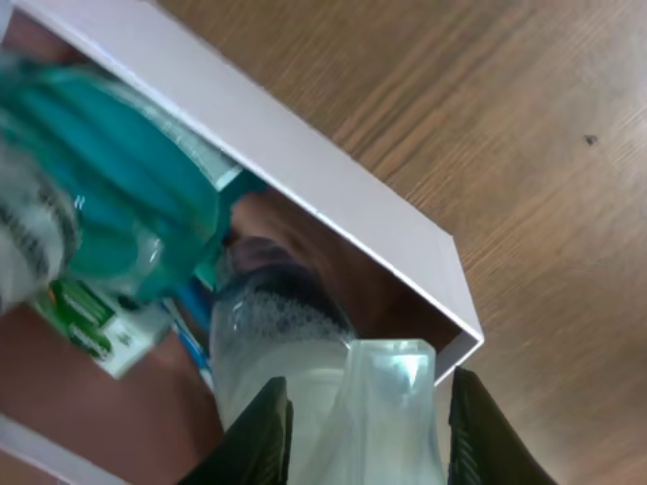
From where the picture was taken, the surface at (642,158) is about 20.5 centimeters away.
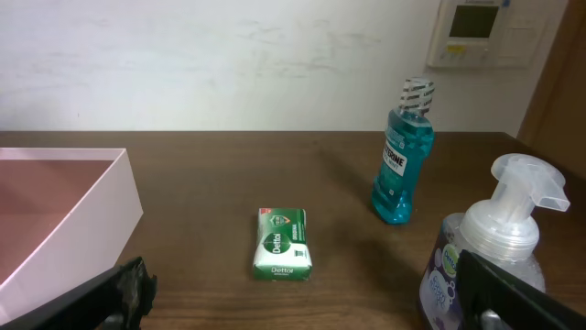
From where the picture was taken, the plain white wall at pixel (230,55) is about 55.1 centimeters away.
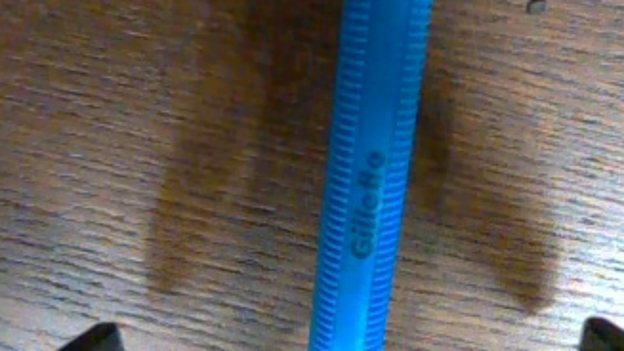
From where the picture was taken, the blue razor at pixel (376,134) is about 7.6 centimeters away.
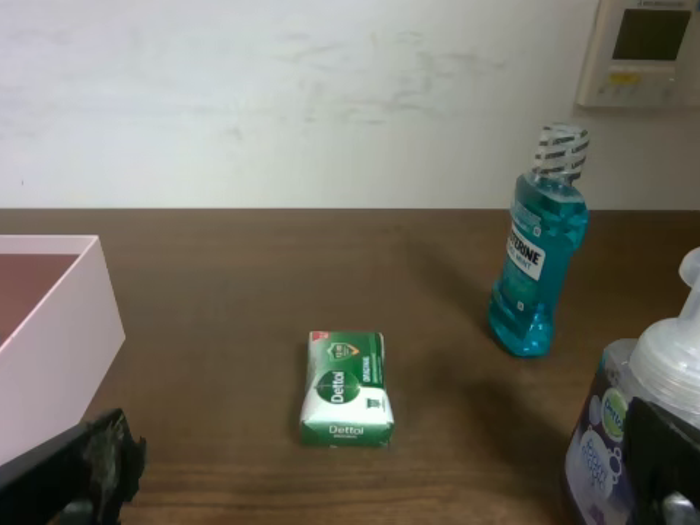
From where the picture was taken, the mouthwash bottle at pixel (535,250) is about 34.0 centimeters away.
